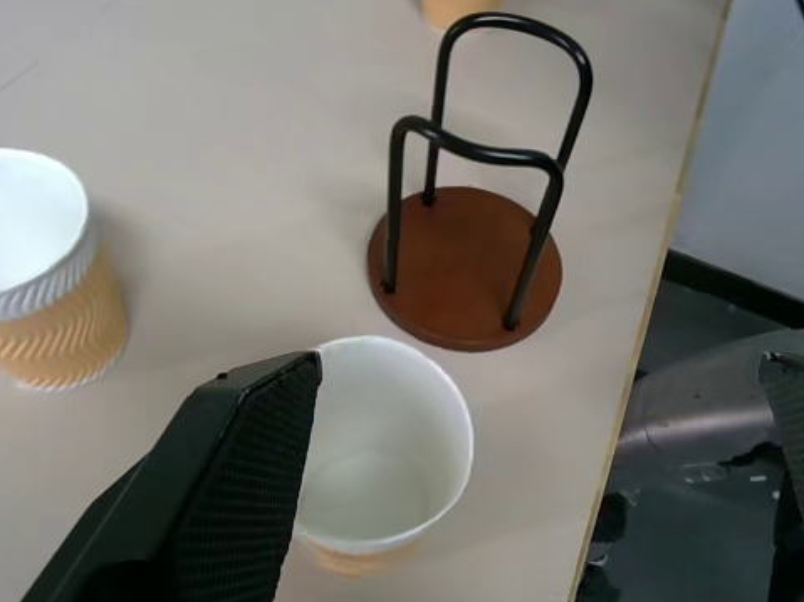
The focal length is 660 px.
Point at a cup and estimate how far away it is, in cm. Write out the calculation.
Location: (0, 269)
Opposite edges: (29, 153), (29, 386)
Apparent size = 386 - 153 = 233 px
Physical size ~ 9.7 cm
Distance from the camera = focal length * physical size / apparent size = 660 * 9.7 / 233 = 27.5 cm
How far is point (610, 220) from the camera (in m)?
0.396
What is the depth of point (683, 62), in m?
0.488
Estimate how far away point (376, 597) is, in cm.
27.2
